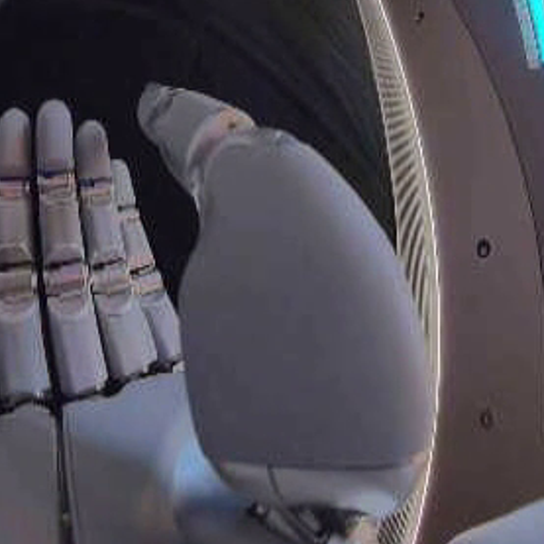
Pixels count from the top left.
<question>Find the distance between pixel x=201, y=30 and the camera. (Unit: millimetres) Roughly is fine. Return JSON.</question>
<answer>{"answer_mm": 573}</answer>
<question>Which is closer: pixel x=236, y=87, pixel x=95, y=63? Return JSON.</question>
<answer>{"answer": "pixel x=95, y=63"}</answer>
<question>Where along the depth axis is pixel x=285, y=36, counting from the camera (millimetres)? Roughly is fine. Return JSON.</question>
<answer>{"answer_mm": 848}</answer>
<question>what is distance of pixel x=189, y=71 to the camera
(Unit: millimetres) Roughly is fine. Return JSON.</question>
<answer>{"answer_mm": 536}</answer>
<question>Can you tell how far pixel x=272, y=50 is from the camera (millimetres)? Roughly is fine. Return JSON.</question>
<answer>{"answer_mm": 776}</answer>
